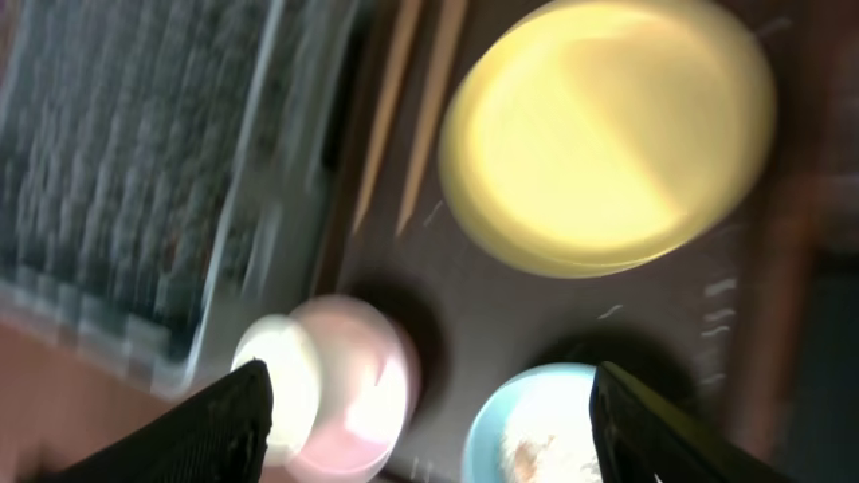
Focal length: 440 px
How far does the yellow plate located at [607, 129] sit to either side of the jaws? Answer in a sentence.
Compared with the fingertips, the yellow plate located at [607, 129] sits off to the side by 4.7 inches to the right.
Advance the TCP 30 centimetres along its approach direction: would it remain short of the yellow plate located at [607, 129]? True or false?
False.
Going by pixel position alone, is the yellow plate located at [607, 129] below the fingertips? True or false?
False.
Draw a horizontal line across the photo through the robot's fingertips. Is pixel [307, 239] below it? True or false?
False.
